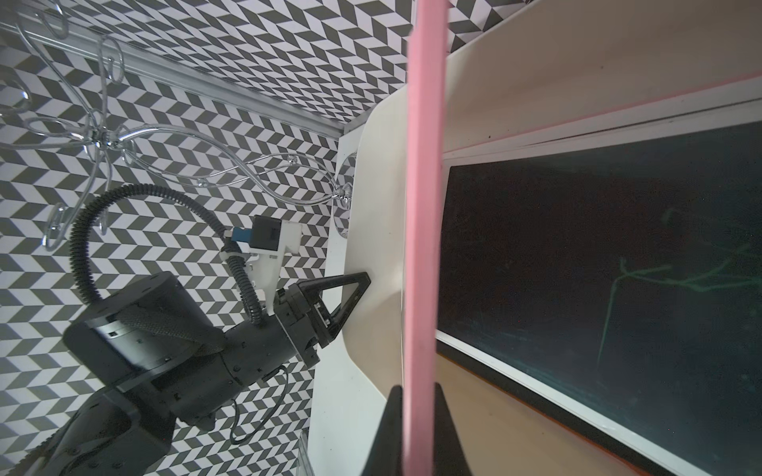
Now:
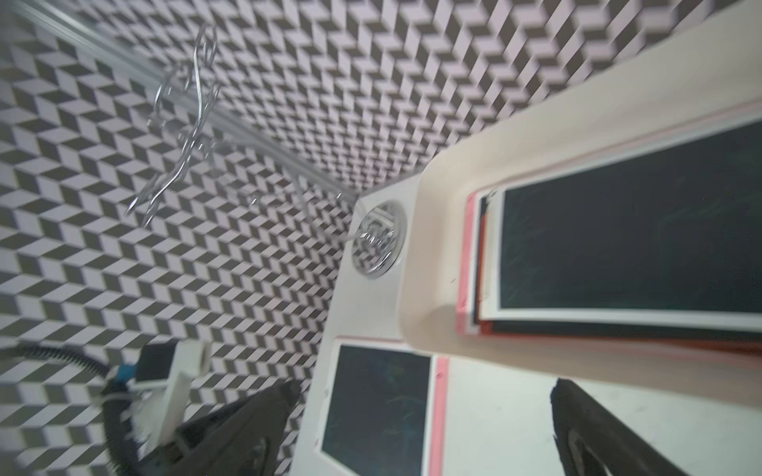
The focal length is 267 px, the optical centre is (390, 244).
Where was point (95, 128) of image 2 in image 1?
[35, 118]
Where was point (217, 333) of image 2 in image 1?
[226, 292]
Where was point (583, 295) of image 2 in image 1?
[517, 346]
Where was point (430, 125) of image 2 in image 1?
[387, 48]
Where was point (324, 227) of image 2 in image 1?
[313, 172]
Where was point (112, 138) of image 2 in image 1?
[57, 125]
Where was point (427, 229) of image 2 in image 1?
[371, 217]
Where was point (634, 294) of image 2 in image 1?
[573, 369]
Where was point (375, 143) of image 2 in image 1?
[334, 75]
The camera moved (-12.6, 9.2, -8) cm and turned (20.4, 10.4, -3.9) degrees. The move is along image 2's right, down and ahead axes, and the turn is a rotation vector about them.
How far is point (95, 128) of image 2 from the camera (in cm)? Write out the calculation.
In image 1: (35, 118)
Lens distortion: small, but non-square pixels can throw off triangulation
Estimated depth: about 42.9 cm
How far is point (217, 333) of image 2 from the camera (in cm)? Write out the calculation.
In image 1: (226, 292)
Lens distortion: small
With the camera's turn undone = (226, 292) rotated by (-20.4, -10.4, 3.9) degrees = (109, 402)
Shift in x = 109 - 217 = -108 px
Pixels from centre = 109 - 390 = -281 px
Depth = (focal length * move right - pixels from centre * move ahead) / shift = (267 * (-12.6) - (-281) * (-8)) / (-108) = (-3364.2 - 2248) / (-108) = -5612.2 / (-108) = 52.0 cm
